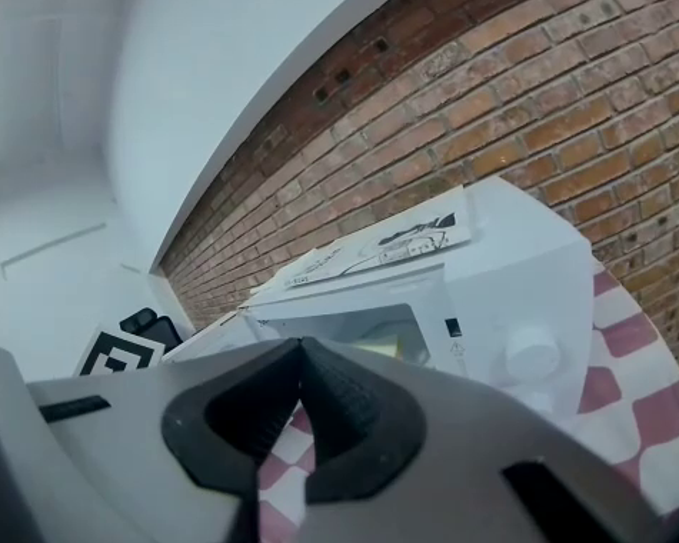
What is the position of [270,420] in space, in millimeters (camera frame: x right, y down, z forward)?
(-29, 70, 89)

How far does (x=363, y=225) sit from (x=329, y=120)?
0.971ft

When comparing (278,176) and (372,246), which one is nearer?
(372,246)

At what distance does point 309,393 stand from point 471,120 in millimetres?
529

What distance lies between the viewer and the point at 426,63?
1.067 feet

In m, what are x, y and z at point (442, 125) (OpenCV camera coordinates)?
(0.231, -0.300, 0.384)

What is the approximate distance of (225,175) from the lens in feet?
2.46

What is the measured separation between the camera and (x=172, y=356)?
0.27 m

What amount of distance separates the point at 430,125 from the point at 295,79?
1.150 feet

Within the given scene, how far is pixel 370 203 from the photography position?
54.7 centimetres

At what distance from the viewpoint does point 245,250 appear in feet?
2.99

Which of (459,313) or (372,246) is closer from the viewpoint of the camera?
(459,313)

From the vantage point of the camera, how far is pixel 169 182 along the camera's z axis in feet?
2.45

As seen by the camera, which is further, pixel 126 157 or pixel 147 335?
pixel 147 335

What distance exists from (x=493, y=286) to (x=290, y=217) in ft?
2.13

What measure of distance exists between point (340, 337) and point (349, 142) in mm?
485

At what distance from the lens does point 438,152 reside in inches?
16.42

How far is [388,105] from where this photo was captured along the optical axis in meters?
0.41

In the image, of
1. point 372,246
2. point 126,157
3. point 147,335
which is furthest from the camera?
point 147,335

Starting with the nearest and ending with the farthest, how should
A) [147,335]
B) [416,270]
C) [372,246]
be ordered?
[416,270] < [372,246] < [147,335]

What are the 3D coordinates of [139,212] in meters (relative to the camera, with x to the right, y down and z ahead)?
(-1.476, -0.391, 1.162)

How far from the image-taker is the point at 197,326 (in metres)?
1.93

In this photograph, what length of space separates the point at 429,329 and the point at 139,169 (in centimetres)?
159.1
